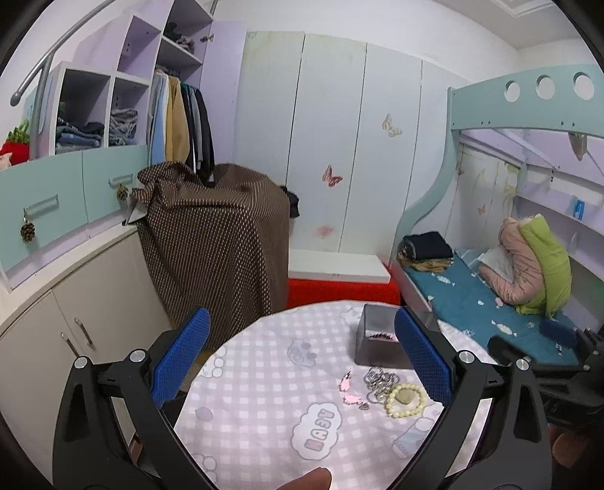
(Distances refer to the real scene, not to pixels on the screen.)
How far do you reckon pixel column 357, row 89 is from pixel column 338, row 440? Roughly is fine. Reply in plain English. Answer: Approximately 154 cm.
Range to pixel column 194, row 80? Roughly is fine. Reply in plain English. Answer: Around 104 cm.
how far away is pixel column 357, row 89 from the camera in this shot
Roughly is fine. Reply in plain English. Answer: Maybe 116 cm.
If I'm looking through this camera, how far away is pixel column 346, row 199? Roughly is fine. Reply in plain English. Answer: Close to 142 cm.
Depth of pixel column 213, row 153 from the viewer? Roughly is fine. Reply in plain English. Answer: Around 124 cm.
